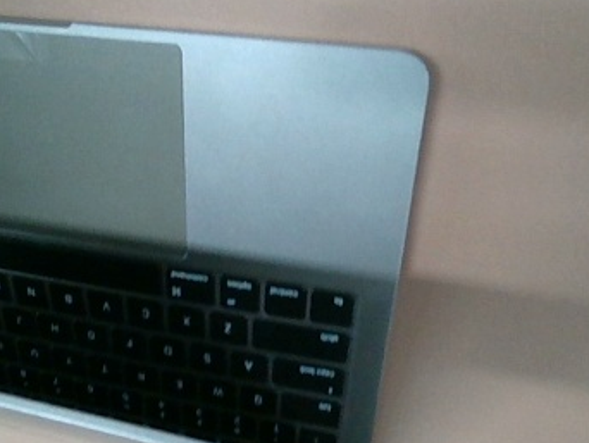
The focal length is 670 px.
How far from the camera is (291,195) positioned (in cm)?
24.9

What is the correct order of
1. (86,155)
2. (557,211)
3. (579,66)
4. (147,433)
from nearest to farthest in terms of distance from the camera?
(579,66)
(557,211)
(86,155)
(147,433)

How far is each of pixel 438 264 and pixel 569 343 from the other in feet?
0.20

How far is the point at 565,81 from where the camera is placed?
22.1 centimetres

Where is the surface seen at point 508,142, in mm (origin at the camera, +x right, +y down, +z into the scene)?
(72, -26, 232)

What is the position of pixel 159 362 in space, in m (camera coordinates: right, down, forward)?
(-0.062, 0.065, 0.298)

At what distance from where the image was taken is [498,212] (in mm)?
244

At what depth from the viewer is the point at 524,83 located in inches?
8.79

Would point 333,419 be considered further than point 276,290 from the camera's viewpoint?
Yes

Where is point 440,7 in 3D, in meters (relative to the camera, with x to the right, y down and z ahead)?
(0.045, -0.067, 0.219)

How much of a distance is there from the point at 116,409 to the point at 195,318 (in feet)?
0.25

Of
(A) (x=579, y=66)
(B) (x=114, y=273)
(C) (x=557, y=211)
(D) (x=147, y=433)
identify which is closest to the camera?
(A) (x=579, y=66)

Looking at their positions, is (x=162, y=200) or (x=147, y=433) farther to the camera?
(x=147, y=433)

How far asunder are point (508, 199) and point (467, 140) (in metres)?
0.03

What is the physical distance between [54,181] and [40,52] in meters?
0.05

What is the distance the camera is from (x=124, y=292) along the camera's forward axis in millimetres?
284

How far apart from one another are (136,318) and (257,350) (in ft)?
0.18

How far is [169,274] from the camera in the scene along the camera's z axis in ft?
0.90

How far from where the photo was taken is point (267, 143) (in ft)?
0.79

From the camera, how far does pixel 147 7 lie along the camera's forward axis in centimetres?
23.8

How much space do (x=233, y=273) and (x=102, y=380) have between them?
9.7 centimetres

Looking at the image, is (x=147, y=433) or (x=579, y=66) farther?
(x=147, y=433)

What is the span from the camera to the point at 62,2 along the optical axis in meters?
0.24
